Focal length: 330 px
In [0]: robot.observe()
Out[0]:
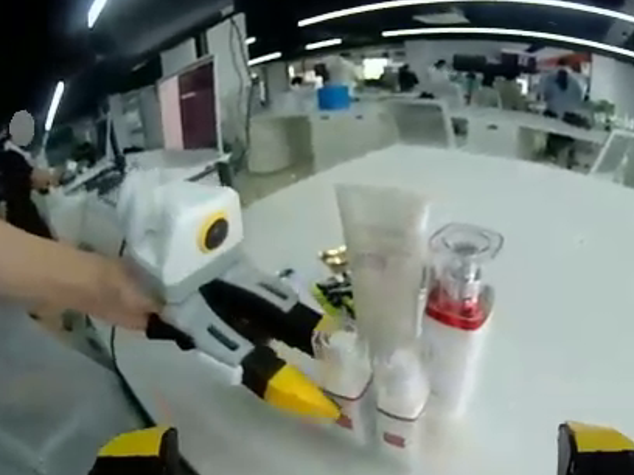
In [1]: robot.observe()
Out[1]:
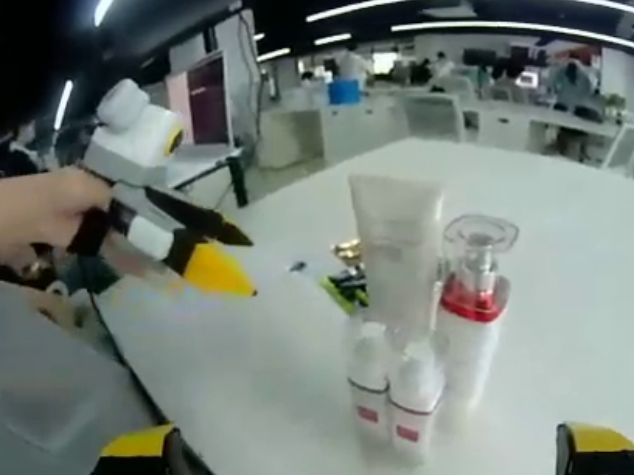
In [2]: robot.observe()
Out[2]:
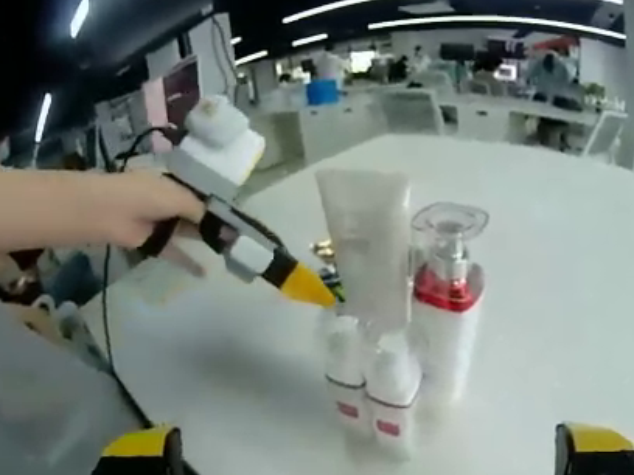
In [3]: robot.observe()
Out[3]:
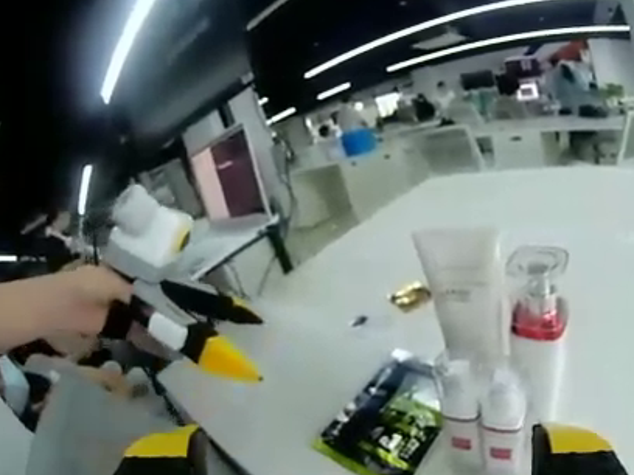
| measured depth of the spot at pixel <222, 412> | 15.5 inches |
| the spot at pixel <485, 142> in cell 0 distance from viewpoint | 83.3 inches |
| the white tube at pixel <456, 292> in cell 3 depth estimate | 8.2 inches |
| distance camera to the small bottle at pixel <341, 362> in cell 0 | 6.9 inches |
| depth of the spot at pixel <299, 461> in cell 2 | 8.4 inches |
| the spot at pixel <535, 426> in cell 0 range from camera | 7.7 inches |
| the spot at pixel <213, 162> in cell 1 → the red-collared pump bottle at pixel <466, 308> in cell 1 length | 25.5 inches |
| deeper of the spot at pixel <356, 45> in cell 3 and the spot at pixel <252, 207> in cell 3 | the spot at pixel <356, 45> in cell 3 |
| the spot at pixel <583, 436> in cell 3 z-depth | 2.3 inches |
